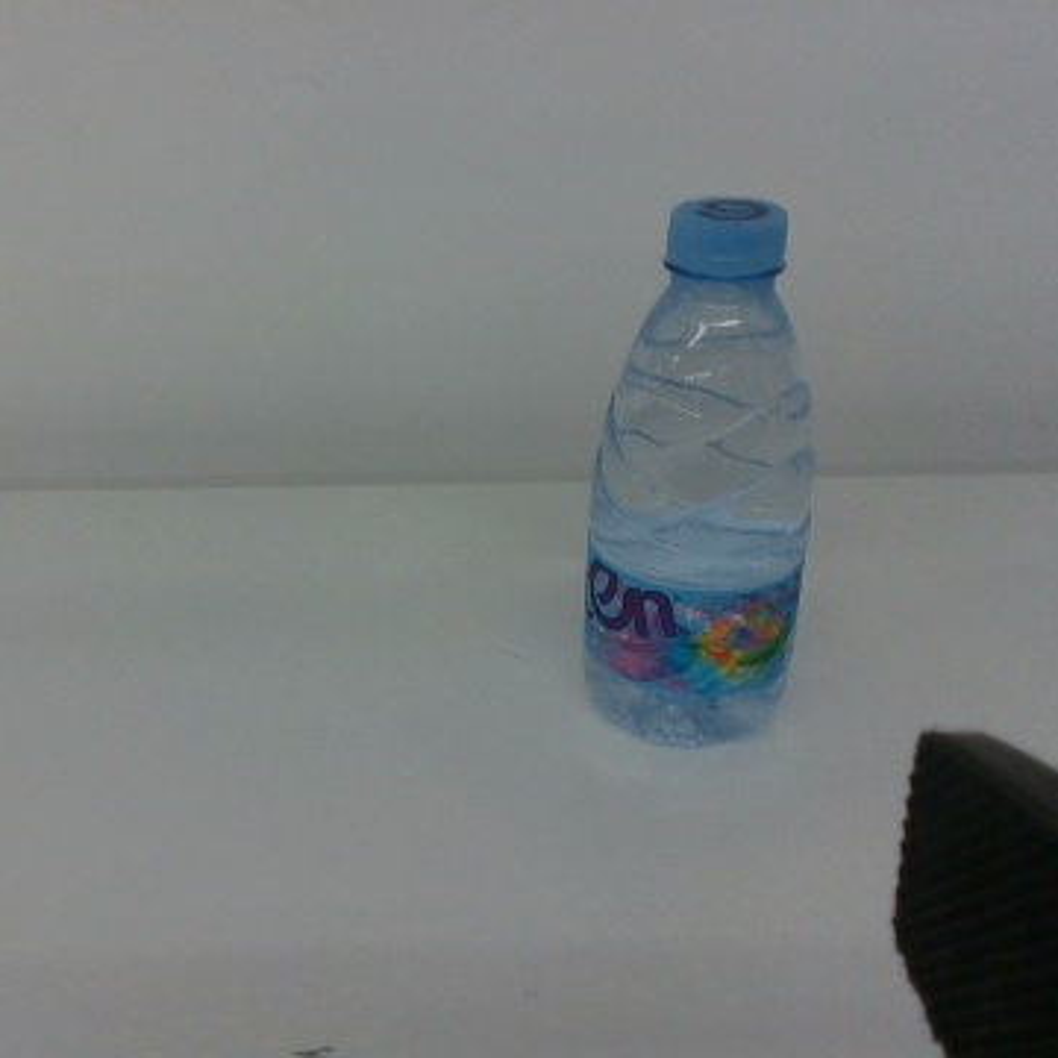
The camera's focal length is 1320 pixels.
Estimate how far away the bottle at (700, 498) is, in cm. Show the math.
Real size ≈ 16.3 cm
Edges: (677, 746), (729, 199)
Size in the image = √((729 - 677)² + (746 - 199)²) = 549 px
Depth = focal length · real size / size in the image = 1320 · 16.3 / 549 = 39.2 cm
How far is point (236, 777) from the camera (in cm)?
42.3
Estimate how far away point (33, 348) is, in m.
0.634
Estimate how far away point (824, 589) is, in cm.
51.6
